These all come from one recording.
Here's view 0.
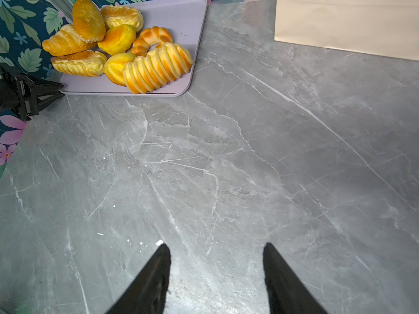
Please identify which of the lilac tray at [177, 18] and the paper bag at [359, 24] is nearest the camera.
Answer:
paper bag
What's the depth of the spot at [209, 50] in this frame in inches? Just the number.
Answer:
15.4
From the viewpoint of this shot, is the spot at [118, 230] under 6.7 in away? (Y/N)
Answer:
N
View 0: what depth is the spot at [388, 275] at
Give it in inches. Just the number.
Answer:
8.5
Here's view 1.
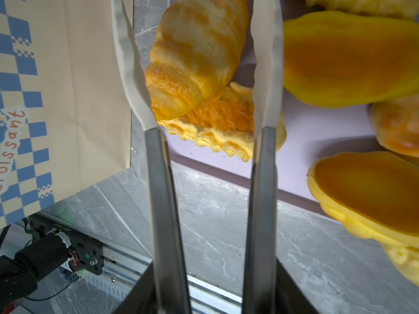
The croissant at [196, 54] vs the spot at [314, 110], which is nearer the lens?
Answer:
croissant at [196, 54]
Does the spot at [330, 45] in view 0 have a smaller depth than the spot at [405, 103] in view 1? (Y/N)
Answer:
N
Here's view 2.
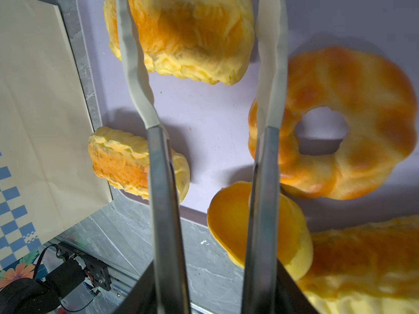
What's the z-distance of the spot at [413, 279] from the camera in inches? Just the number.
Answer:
3.6
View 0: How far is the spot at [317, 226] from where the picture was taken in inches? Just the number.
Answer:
9.9
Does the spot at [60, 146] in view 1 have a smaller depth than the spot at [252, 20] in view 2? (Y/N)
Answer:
N
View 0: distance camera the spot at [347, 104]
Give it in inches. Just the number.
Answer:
11.1
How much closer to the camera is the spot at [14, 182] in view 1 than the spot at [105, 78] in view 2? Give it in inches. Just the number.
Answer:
3.4
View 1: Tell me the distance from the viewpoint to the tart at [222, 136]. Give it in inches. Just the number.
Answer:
6.3
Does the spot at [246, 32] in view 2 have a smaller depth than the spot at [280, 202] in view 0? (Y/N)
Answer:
Y
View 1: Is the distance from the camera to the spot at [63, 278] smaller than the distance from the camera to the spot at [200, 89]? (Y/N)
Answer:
N
